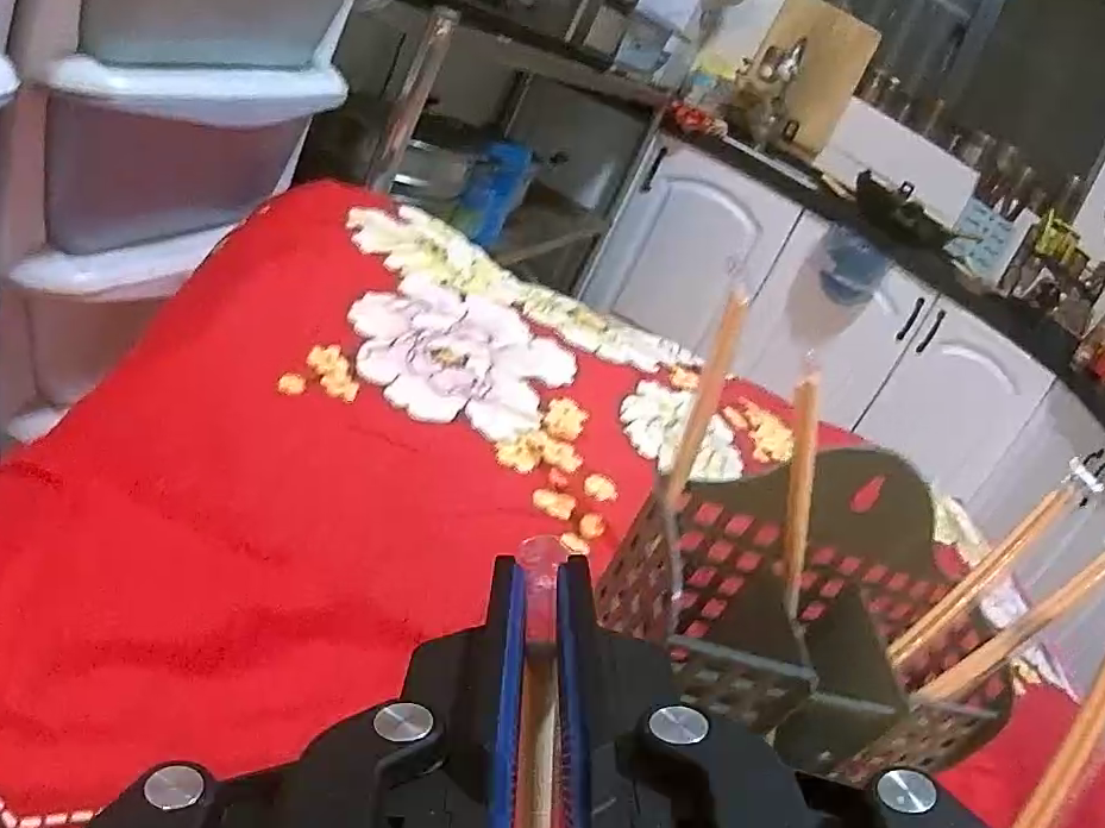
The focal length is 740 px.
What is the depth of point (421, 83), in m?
0.706
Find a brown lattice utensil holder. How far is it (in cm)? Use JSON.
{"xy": [878, 526], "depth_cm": 28.2}
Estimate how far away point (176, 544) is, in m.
0.287
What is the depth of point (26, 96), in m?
0.397
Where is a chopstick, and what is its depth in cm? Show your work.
Location: (705, 402)
Opposite edges: (672, 501), (743, 290)
Size in pixels = √((743 − 672)² + (501 − 290)²) = 223 px
Real size ≈ 7.9 cm
Depth = focal length × real size ÷ size in pixels = 740 × 7.9 ÷ 223 = 26.2 cm
